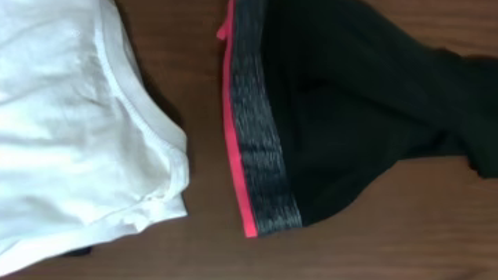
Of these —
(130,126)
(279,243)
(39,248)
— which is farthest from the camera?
(279,243)

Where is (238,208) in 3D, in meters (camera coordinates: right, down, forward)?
(-0.009, 0.058, 0.372)

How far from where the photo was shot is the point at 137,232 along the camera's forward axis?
1.166 feet

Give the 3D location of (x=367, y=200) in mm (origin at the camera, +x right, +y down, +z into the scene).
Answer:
(100, 52, 377)

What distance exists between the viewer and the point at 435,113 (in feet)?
1.210

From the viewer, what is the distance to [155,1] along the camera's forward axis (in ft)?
1.335

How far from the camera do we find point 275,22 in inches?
14.99

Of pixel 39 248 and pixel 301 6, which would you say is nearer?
pixel 39 248

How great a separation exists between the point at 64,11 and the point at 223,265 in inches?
9.35

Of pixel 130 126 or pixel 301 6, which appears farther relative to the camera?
pixel 301 6

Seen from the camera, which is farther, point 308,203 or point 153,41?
point 153,41

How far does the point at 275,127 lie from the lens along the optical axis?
0.367 metres

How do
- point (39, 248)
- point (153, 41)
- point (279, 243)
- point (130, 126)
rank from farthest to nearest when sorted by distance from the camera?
point (153, 41)
point (279, 243)
point (130, 126)
point (39, 248)

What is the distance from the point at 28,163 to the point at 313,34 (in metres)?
0.240

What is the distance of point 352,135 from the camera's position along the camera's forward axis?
36.9cm

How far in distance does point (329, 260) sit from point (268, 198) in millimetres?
74

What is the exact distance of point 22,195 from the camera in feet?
0.961

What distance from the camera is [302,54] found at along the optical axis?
37.6cm

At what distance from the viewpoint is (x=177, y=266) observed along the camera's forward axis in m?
0.360

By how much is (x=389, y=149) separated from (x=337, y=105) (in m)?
0.056

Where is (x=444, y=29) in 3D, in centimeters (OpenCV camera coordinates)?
(17.8, -10.0, 41.1)

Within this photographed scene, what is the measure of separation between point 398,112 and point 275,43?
4.58 inches

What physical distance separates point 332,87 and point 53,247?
0.807ft
